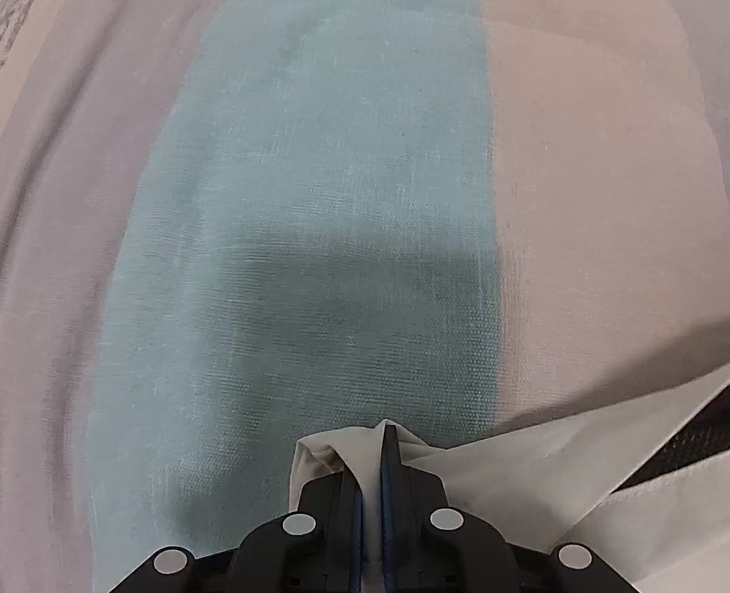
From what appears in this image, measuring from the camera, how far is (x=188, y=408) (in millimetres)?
114

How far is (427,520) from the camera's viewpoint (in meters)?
0.073

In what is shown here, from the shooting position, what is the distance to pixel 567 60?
15.8cm

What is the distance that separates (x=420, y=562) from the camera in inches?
2.54

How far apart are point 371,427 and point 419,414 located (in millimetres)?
14

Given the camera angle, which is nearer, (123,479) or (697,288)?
(123,479)

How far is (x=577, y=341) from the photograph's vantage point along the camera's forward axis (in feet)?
0.399

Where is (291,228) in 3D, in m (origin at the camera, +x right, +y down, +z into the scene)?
(-0.024, -0.022, 0.132)

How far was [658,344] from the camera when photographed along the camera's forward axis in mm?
122

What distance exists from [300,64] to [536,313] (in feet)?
0.446

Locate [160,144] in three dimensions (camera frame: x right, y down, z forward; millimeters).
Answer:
(-81, -63, 144)

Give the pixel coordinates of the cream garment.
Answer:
(605,483)

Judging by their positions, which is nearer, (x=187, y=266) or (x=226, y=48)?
(x=187, y=266)

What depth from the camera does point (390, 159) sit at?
5.51 inches

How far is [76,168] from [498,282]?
177 millimetres

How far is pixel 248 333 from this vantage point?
0.121 m

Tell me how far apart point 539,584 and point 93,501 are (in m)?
0.134

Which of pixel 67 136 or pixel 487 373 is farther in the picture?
pixel 67 136

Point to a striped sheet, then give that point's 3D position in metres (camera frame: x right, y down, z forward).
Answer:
[318, 176], at (-0.016, -0.042, 0.138)
